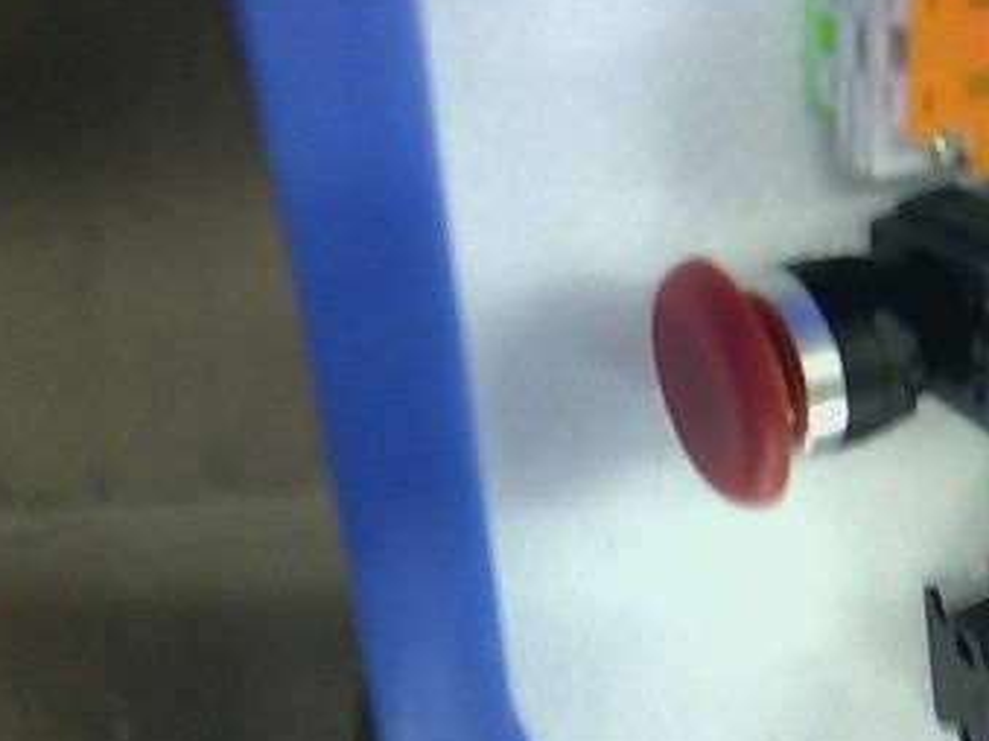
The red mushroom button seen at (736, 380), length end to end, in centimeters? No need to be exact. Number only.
4
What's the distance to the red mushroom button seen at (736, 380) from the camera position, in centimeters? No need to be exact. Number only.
20
